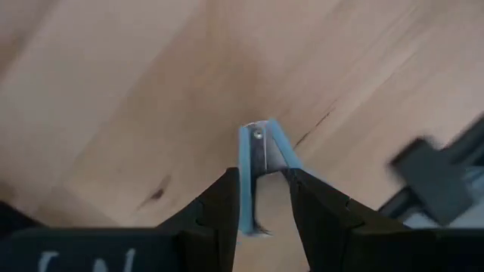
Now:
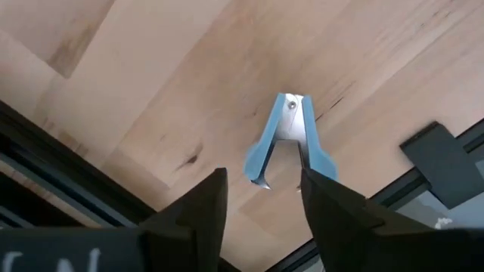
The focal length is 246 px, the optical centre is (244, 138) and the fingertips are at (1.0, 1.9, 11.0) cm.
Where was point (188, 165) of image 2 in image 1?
[153, 201]
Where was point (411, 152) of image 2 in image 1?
[403, 167]
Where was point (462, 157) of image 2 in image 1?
[450, 169]
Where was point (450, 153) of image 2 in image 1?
[439, 166]
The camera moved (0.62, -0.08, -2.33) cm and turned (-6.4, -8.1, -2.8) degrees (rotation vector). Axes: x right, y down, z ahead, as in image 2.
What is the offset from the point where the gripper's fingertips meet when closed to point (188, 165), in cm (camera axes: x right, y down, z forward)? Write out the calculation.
In image 1: (153, 201)
Lens distortion: small
With the camera's turn undone = (153, 201) rotated by (6.4, 8.1, 2.8) degrees = (190, 167)
Disparity in x = 190 - 188 = 2 px, too small to triangulate
Estimated depth ≈ 17.4 cm
Right of the camera = (x - centre x) · depth / focal length = (188 - 244) · 17.4 / 246 = -4.0 cm
Down from the camera = (y - centre y) · depth / focal length = (165 - 138) · 17.4 / 246 = 1.9 cm
From the fingertips = (right, down, depth) - fingertips = (-4.0, 1.9, 17.4) - (1.0, 1.9, 11.0) = (-5.0, 0.0, 6.4) cm
Between the fingers? no
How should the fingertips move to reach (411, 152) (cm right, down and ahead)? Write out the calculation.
In image 1: (403, 167)
Lens distortion: small
With the camera's turn undone = (403, 167) rotated by (6.4, 8.1, 2.8) degrees = (455, 150)
Disparity in x = 455 - 411 = 44 px
Pixels from centre = 455 - 244 = 211 px
Depth = (focal length · move right - pixels from centre · move ahead) / disparity = (246 · 0.62 - 211 · (-2.33)) / 44 = (152.52 - (-491.63)) / 44 = 644.15 / 44 = 14.6 cm
Right of the camera ≈ 10.1 cm
Down from the camera ≈ 0.8 cm
From the fingertips = (right, down, depth) - fingertips = (10.1, 0.8, 14.6) - (1.0, 1.9, 11.0) = (9.1, -1.1, 3.6) cm
Between the fingers? no
